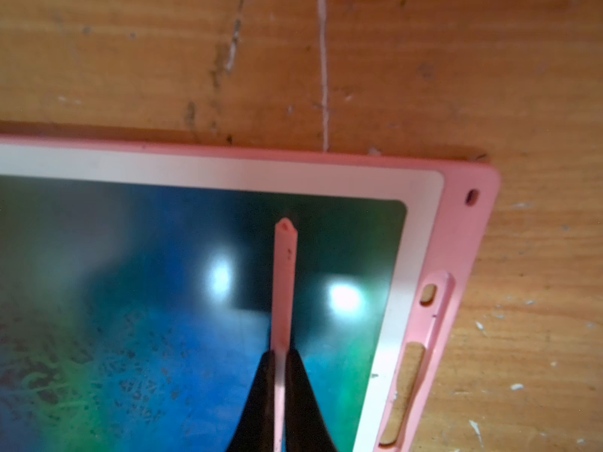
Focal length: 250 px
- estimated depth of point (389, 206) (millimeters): 80
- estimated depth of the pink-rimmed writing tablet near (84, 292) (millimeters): 87
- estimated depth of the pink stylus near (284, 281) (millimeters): 87
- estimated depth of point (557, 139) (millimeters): 77
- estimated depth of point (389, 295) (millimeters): 92
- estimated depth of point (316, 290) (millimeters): 90
